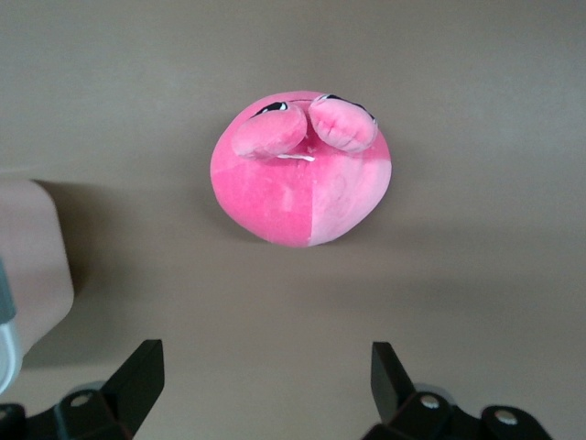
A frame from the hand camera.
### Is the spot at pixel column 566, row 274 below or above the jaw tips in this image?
Above

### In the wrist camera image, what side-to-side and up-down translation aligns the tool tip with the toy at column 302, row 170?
Right 1.8 cm, up 8.7 cm

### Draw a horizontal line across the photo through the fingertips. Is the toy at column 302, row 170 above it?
Yes

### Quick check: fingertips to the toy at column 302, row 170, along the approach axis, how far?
15.0 cm

